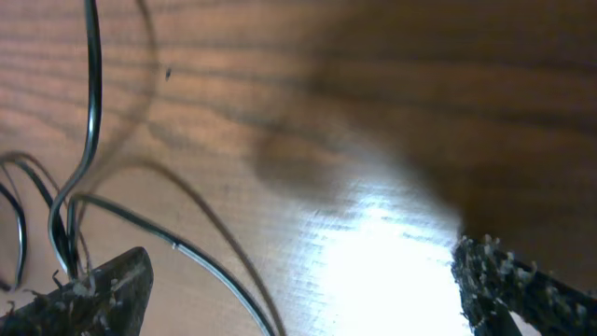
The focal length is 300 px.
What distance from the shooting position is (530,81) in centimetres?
8.2

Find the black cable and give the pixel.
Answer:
(90, 93)

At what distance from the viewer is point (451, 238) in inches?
3.91

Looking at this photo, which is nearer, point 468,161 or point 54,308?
point 54,308

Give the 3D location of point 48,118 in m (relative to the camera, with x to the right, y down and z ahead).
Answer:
(-0.163, -0.032, 0.197)

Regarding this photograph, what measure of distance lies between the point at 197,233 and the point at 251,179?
0.158 ft

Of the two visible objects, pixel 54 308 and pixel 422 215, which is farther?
pixel 422 215

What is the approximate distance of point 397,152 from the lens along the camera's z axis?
3.99 inches

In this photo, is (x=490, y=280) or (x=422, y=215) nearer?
(x=490, y=280)

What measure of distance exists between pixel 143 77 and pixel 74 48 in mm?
58

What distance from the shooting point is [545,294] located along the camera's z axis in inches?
2.45

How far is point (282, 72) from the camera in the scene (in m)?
0.12

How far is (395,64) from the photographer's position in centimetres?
9.6

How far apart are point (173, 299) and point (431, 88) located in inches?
6.77

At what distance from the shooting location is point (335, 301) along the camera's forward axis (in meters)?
0.12

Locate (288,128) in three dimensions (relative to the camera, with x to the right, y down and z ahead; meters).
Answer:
(-0.003, -0.015, 0.118)

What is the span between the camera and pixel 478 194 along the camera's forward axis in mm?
93
